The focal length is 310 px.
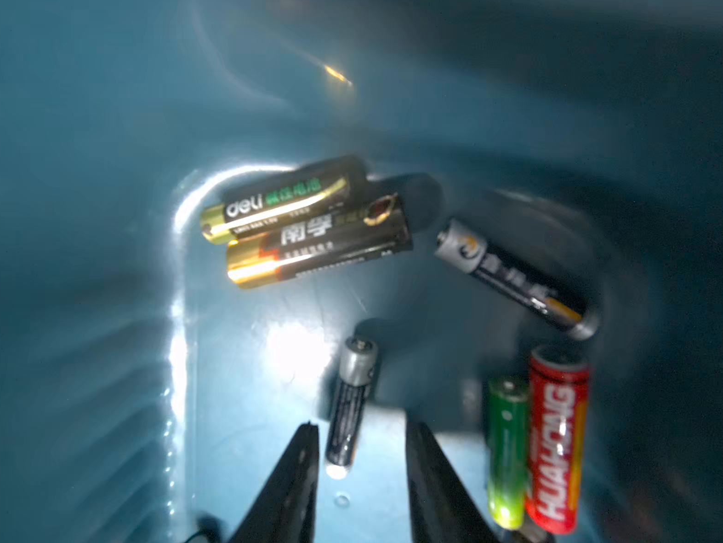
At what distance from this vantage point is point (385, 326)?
9.3cm

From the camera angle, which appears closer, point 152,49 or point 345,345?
point 152,49

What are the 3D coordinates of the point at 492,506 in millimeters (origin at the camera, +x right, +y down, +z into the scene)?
(39, 66, 97)

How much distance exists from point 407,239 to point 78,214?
73 mm

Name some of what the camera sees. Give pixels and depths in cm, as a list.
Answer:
- small black battery (351, 401): 9.6 cm

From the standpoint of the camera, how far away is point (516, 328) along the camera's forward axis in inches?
3.49

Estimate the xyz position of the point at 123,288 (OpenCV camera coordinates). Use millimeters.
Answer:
(-65, 4, 81)

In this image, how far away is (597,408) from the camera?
0.092m

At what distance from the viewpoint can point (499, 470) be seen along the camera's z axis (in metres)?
0.093

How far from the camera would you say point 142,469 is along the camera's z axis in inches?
4.06

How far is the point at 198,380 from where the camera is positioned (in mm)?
106

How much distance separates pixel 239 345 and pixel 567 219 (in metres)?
0.101

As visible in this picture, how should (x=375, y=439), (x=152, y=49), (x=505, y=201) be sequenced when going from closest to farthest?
(x=152, y=49) < (x=505, y=201) < (x=375, y=439)

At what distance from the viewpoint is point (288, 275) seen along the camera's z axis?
0.266ft

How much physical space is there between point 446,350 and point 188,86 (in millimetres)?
91

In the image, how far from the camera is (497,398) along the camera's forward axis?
0.089 m

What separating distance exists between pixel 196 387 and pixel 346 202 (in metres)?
0.082

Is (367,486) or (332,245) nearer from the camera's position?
(332,245)
